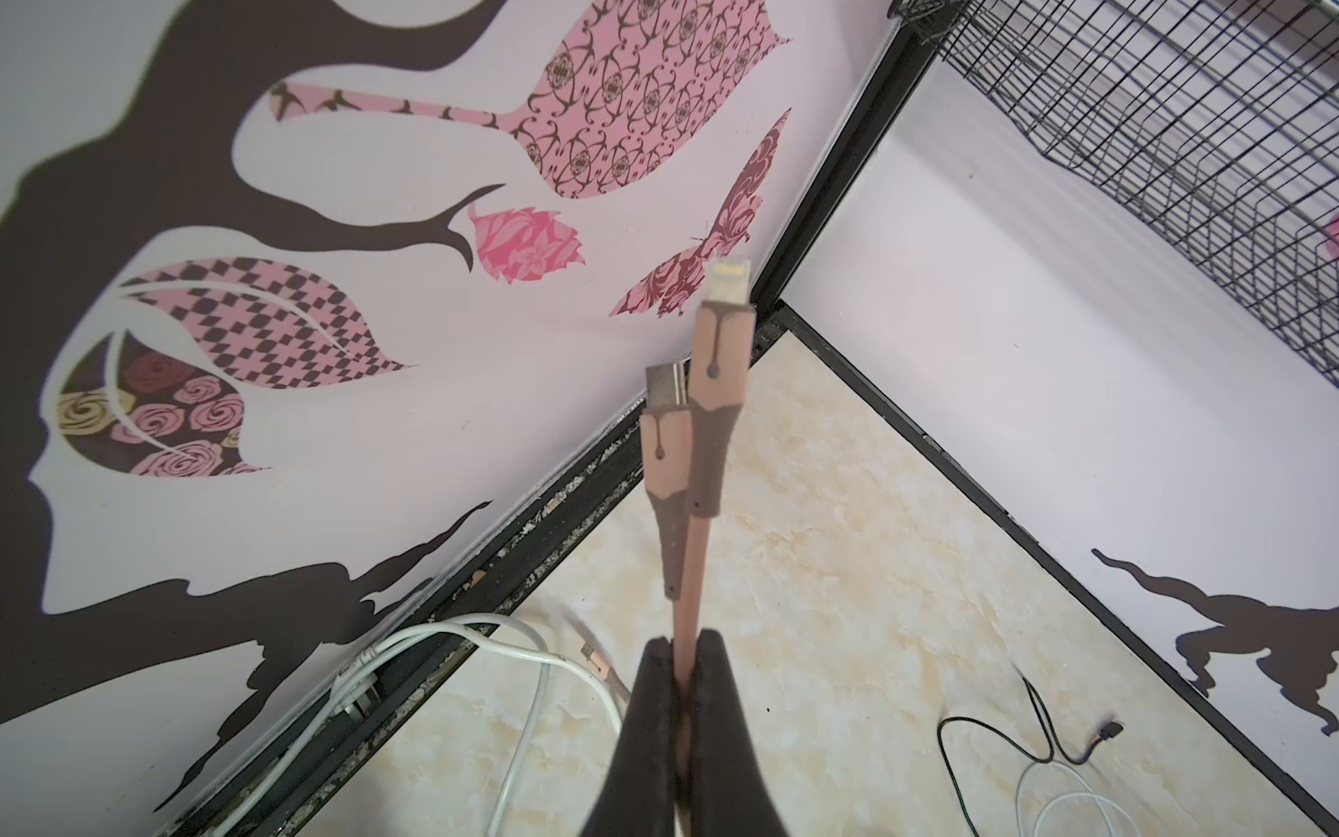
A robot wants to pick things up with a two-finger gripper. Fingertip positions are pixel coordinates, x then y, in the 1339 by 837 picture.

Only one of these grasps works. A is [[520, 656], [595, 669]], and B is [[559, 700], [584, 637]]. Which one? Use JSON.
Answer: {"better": "B", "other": "too_narrow"}

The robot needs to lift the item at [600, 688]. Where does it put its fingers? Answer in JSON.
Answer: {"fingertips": [[526, 679], [547, 635]]}

